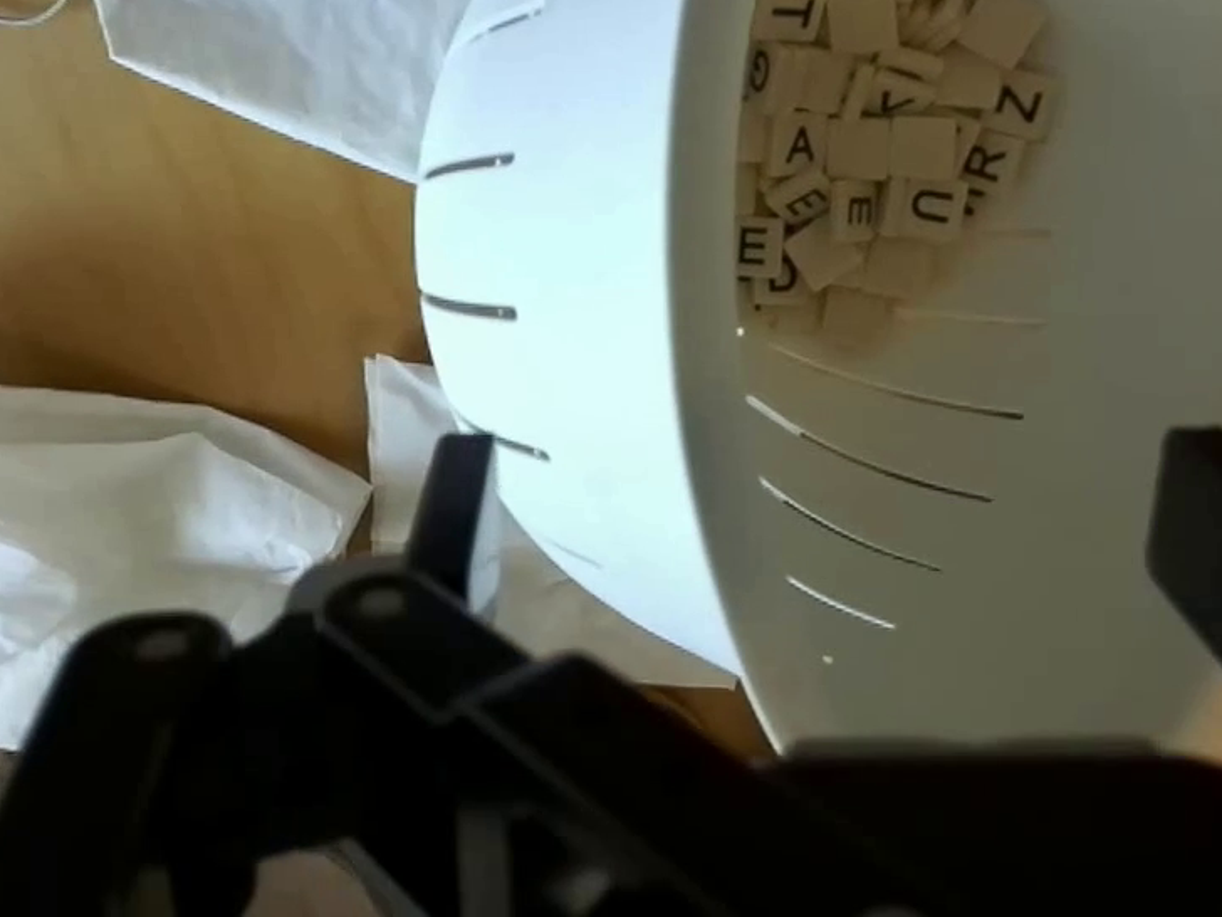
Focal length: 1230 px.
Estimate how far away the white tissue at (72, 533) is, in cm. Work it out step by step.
Actual size ≈ 14.2 cm
Edge pixels: (12, 748), (111, 397)
Size in the image = √((111 - 12)² + (748 - 397)²) = 365 px
Distance = focal length × actual size / size in the image = 1230 × 14.2 / 365 = 47.9 cm
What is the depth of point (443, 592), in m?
0.116
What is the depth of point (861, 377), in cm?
38.5
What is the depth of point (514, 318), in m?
0.214
